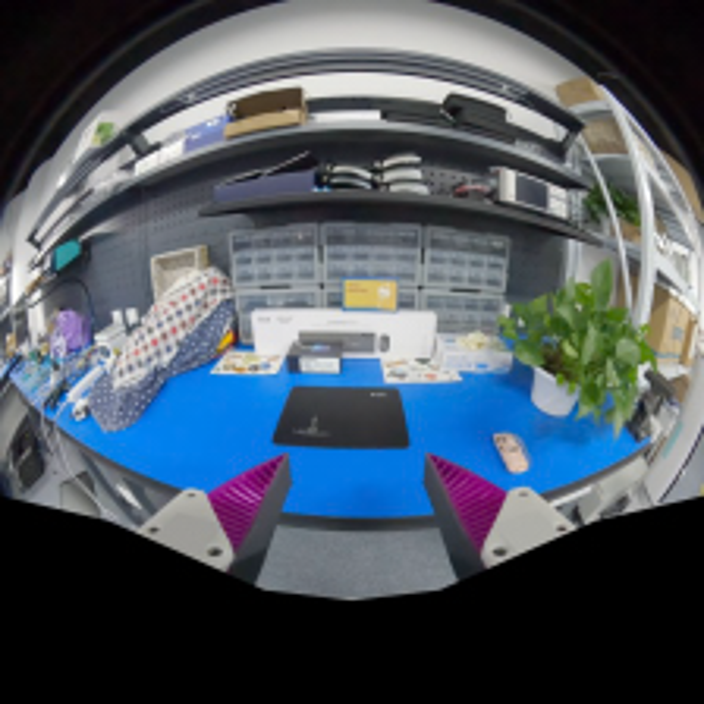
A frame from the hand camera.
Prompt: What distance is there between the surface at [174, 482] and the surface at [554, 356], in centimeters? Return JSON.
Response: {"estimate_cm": 87.6}

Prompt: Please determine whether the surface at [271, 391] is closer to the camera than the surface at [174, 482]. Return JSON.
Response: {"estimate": false}

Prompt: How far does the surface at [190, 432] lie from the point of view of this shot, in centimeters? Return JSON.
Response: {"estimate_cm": 49.9}

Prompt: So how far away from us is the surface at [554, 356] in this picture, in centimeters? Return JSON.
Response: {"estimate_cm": 55.4}

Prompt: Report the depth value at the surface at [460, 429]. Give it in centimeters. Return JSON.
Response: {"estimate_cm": 52.0}

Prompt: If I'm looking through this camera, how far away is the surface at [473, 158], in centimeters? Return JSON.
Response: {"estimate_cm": 71.2}

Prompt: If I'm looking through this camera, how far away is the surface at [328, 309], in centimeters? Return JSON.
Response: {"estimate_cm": 76.6}

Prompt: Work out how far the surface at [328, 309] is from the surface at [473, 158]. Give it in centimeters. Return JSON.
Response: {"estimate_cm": 74.3}

